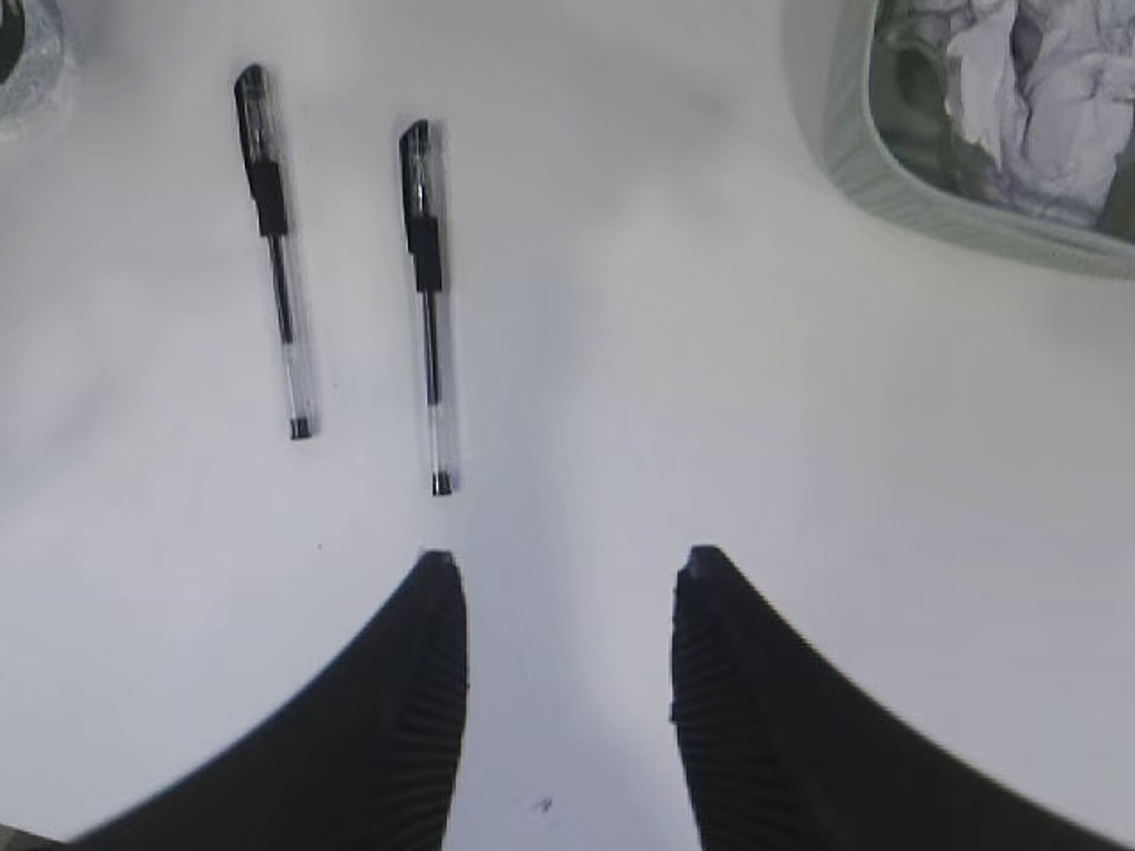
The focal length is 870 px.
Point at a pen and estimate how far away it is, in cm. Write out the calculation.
Position in the image: (254, 98)
Opposite edges: (249, 66), (300, 439)
Size in pixels = sqrt((300 - 249)^2 + (439 - 66)^2) = 376 px
Physical size ≈ 14.7 cm
Distance from the camera = focal length * physical size / size in pixels = 870 * 14.7 / 376 = 34.0 cm
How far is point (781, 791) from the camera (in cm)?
6.8
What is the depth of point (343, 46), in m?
0.350
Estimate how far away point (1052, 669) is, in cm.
34.3
